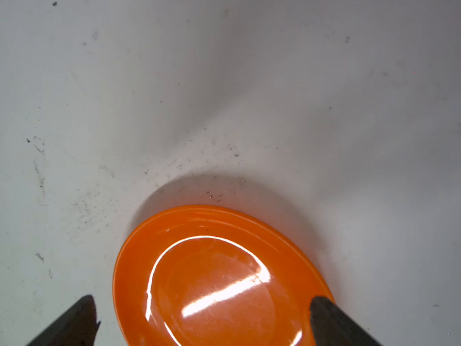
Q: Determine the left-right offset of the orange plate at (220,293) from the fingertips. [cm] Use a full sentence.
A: To line the gripper up with the orange plate at (220,293), it needs to move 1.3 cm to the right.
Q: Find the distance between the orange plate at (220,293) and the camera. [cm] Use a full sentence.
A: The distance between the lens and the orange plate at (220,293) is 15.6 cm.
